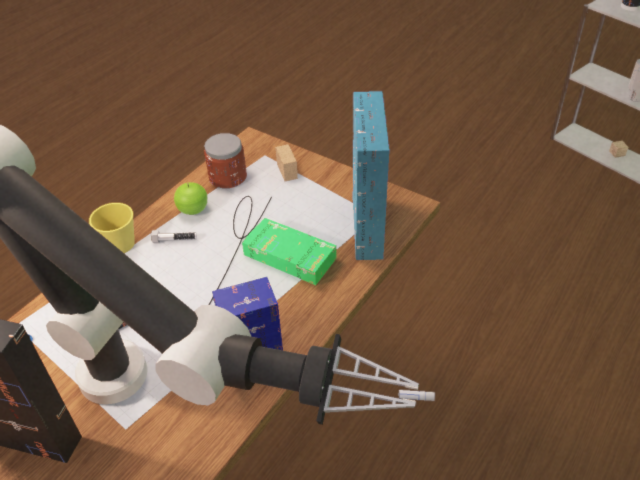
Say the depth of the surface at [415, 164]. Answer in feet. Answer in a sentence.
From the viewpoint of this photo, the surface at [415, 164] is 9.7 feet away.

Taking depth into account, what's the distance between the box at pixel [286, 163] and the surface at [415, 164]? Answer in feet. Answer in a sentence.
The 3D distance between the box at pixel [286, 163] and the surface at [415, 164] comes to 4.9 feet.

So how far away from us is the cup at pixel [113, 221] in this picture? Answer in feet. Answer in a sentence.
The depth of the cup at pixel [113, 221] is 4.8 feet.

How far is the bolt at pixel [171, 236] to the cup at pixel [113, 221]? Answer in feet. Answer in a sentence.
In the real scene, the bolt at pixel [171, 236] and the cup at pixel [113, 221] are separated by 0.4 feet, point to point.

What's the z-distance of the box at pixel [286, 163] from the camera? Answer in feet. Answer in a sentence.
The photo places the box at pixel [286, 163] at a depth of 5.1 feet.

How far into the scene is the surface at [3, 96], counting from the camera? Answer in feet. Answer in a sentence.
By my estimate, the surface at [3, 96] is 11.3 feet from the camera.

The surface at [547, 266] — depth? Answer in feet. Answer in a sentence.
The surface at [547, 266] is at a depth of 8.3 feet.

